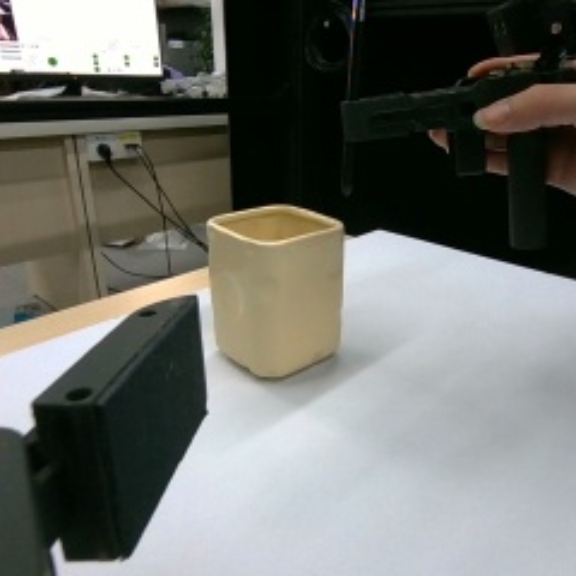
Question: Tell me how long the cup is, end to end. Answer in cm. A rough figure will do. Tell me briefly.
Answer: The span of the cup along its longest direction is 14 cm.

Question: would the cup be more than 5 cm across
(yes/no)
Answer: yes

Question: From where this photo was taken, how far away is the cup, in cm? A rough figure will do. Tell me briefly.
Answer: The camera is separated from the cup by 35 cm.

